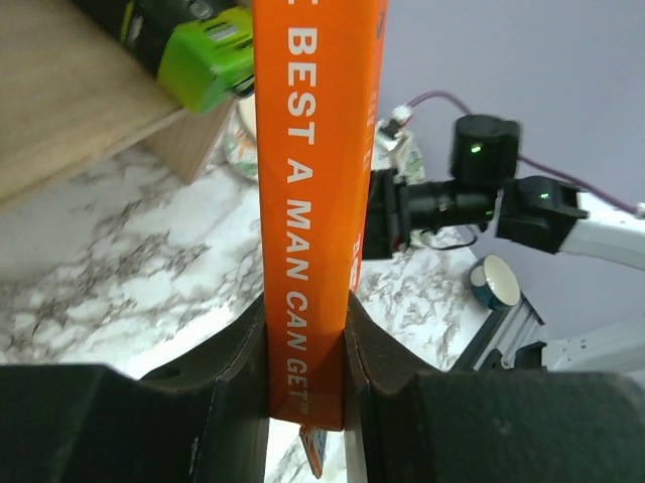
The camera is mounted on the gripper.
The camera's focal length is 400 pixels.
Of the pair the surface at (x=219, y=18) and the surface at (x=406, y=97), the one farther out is the surface at (x=406, y=97).
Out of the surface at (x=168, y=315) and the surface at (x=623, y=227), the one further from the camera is the surface at (x=168, y=315).
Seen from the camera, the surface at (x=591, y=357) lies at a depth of 21.1 in.
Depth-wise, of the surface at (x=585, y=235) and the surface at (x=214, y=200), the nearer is the surface at (x=585, y=235).
